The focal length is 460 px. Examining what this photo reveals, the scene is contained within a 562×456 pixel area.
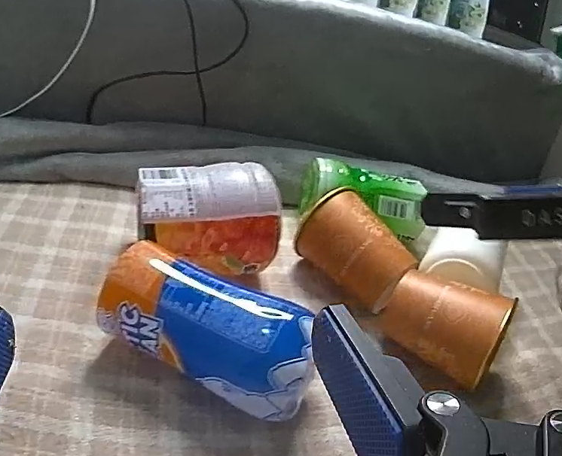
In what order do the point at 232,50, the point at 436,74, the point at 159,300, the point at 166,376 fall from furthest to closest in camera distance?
the point at 436,74
the point at 232,50
the point at 166,376
the point at 159,300

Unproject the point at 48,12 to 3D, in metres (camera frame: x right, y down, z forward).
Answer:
(-0.216, -0.209, 0.371)

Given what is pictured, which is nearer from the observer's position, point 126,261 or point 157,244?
point 126,261

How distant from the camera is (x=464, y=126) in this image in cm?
53.2

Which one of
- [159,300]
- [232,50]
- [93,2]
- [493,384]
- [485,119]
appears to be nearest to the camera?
[159,300]

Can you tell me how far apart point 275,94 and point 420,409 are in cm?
42.0

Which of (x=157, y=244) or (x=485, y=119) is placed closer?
(x=157, y=244)

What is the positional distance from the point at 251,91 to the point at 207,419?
0.326m

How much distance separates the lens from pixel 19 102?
0.412m

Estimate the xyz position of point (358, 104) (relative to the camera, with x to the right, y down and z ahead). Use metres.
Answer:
(0.088, -0.131, 0.491)

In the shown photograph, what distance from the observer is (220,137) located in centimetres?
46.1

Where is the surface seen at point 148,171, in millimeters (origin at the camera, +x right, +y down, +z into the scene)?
(-94, -40, 319)

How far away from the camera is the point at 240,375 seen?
0.229m

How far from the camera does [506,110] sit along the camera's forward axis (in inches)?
20.98

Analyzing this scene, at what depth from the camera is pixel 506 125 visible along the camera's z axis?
545mm

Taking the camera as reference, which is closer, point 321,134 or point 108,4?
point 108,4

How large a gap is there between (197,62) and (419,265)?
26.9 cm

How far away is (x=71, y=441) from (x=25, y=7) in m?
0.389

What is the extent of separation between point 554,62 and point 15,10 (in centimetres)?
66.4

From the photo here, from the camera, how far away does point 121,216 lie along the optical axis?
1.290 feet

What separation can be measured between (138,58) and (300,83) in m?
0.168

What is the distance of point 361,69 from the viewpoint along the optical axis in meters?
0.470

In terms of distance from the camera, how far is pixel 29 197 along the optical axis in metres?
0.379
